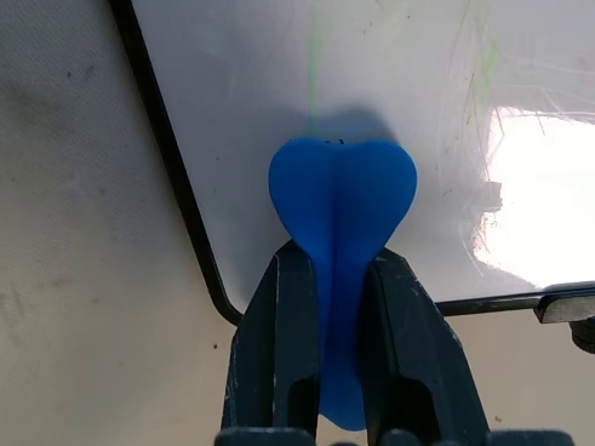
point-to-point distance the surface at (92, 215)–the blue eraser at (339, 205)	0.059 m.
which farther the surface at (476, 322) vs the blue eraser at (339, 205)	The surface at (476, 322).
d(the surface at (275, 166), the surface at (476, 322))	0.152 m.
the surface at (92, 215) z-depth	0.114 m.
